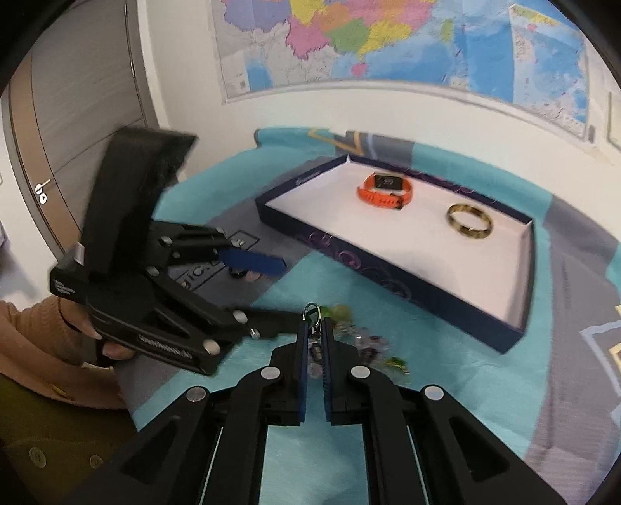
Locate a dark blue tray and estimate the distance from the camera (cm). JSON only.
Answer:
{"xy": [388, 280], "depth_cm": 18.3}

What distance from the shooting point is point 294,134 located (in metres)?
0.493

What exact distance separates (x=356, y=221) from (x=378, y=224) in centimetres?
2.5

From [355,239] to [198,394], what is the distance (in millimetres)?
207

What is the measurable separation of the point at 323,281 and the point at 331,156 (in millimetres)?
356

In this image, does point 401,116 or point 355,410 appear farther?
point 401,116

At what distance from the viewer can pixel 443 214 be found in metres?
0.254

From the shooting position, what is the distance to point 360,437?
0.114 meters

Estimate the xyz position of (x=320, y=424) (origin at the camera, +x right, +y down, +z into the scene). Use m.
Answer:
(0.005, 0.096, 0.124)

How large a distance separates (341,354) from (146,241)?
0.457 ft

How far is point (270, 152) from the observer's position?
0.512 metres

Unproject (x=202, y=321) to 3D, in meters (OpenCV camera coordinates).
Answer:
(-0.058, 0.028, 0.113)

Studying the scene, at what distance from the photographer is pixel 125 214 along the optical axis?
7.9 centimetres

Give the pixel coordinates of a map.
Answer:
(388,39)

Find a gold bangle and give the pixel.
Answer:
(470, 220)

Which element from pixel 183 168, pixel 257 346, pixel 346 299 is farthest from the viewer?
pixel 183 168

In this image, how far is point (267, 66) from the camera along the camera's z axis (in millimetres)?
426

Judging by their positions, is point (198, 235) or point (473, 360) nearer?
point (473, 360)

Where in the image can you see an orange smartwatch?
[385,190]

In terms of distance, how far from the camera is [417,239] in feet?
0.753

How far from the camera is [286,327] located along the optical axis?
0.141m

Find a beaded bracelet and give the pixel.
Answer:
[369, 343]
